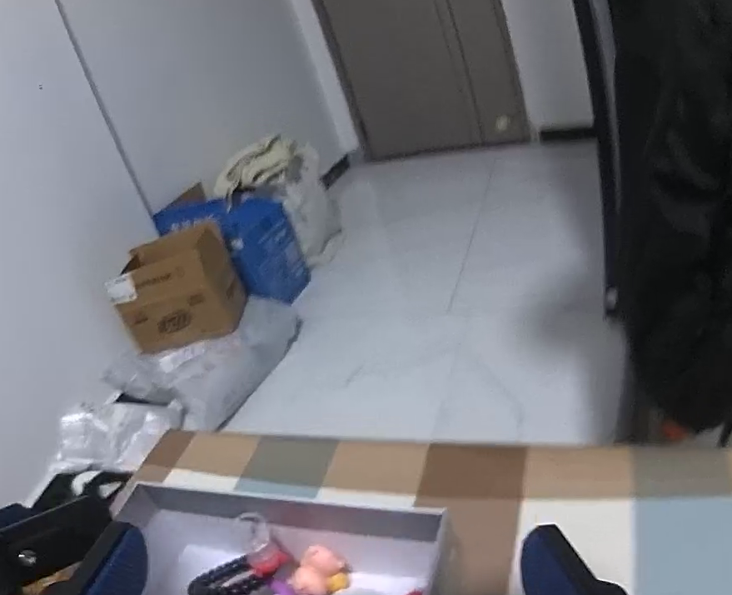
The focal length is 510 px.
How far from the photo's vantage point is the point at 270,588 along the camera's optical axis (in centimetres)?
24.0

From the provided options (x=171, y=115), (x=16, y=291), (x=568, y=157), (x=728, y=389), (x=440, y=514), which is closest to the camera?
(x=440, y=514)

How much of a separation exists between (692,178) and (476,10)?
207.8 centimetres

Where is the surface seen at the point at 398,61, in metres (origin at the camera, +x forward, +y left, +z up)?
(2.232, -0.161, 1.115)

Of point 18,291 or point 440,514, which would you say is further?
point 18,291

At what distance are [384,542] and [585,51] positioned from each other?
840 mm

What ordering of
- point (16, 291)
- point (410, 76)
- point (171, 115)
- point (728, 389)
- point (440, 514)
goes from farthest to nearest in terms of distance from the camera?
point (410, 76) > point (171, 115) > point (16, 291) > point (728, 389) > point (440, 514)

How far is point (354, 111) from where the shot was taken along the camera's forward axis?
2.42 m

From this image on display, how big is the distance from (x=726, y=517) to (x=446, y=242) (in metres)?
1.37

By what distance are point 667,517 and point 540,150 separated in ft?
7.15

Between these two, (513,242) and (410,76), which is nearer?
(513,242)

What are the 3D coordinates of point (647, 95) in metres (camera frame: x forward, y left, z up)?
(0.340, -0.220, 0.168)

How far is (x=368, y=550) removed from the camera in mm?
225

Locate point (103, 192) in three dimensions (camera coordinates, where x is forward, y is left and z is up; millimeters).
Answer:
(1160, 648, 286)

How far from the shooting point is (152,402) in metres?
1.09

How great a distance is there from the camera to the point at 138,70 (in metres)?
1.28

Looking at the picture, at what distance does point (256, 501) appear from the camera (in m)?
0.23

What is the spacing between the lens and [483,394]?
0.94 m

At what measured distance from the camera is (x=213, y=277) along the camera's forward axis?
1097 millimetres

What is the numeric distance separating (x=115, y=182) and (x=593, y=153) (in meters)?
1.80

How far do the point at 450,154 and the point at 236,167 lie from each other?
1.24 m

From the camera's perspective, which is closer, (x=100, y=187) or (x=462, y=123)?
(x=100, y=187)

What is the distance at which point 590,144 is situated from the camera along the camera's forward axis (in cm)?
208.3
